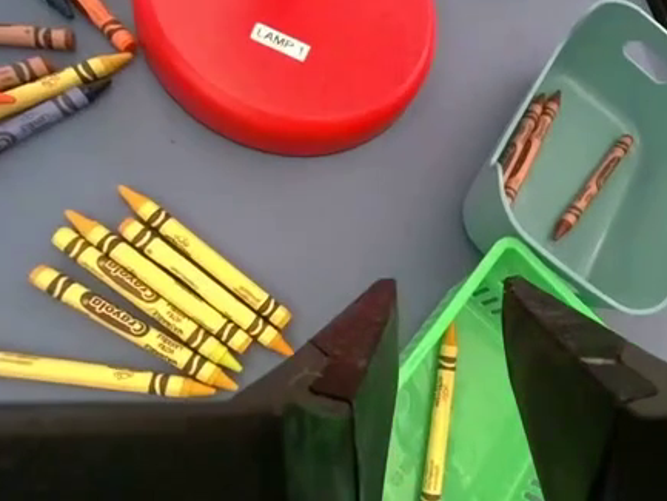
**wrist view, how much up or down to line the jaws with the green basket at pixel (489,458), in centimetres?**
Offset is 13.7 cm down.

**Fingertips to the yellow crayon at pixel (71,242), what's the distance, in centimetres?**
Close to 17.2 cm.

**How much lateral travel brings the tool tip in line with the green basket at pixel (489,458), in centimetres?**
From here, 2.9 cm to the right.

